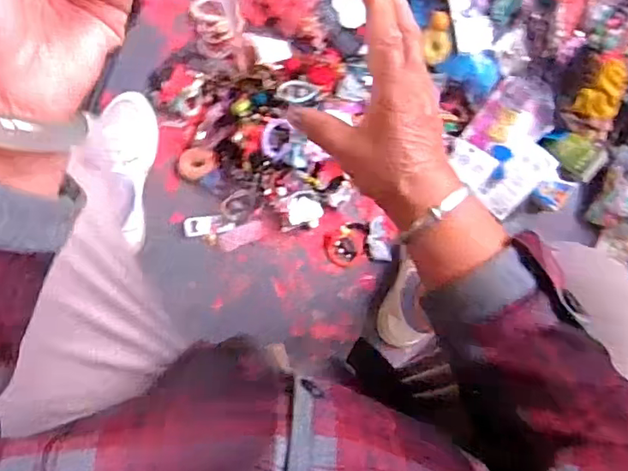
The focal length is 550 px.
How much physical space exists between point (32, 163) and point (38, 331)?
0.166 metres

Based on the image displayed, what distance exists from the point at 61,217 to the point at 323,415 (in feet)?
0.561

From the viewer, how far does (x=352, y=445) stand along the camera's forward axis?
0.919 feet

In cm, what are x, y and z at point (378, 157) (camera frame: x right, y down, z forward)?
(4.0, -4.9, 34.4)

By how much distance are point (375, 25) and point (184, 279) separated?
58.6 centimetres

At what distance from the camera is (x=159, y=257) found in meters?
0.820

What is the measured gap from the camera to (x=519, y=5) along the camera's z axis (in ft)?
2.727

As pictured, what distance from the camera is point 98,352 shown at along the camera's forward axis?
411 millimetres

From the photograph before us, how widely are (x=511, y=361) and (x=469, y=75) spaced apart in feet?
2.078

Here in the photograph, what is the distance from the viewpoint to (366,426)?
0.300m

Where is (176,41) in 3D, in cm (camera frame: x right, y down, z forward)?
(-22.0, -31.1, 87.8)

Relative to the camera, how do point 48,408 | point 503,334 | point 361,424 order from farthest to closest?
1. point 48,408
2. point 503,334
3. point 361,424

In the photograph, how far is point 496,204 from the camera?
893 millimetres

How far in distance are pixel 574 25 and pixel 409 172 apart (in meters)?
0.715

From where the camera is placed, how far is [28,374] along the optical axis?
0.365 meters

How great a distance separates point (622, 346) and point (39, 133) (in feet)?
1.466

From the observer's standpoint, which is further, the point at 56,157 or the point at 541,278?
the point at 541,278

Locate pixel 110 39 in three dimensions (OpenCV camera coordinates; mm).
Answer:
(-91, -87, 244)

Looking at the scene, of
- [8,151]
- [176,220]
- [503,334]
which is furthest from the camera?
[176,220]

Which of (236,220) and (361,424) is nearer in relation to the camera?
(361,424)

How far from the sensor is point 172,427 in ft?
0.922

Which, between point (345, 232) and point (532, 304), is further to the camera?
point (345, 232)

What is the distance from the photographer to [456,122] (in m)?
0.899
